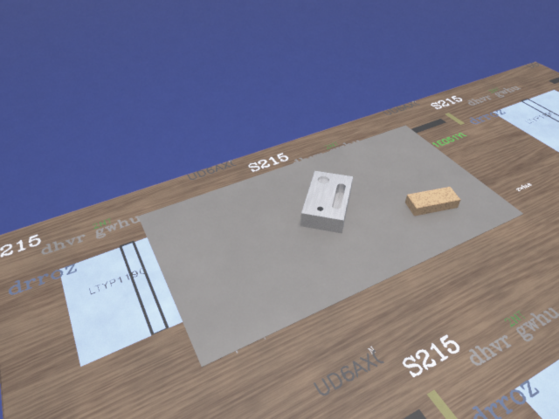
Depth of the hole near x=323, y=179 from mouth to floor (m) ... 0.004
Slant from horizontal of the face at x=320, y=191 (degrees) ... 0
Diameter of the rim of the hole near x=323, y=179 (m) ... 0.015
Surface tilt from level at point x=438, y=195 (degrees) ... 0
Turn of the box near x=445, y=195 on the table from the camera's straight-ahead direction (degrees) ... 77
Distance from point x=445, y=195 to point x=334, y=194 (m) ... 0.144
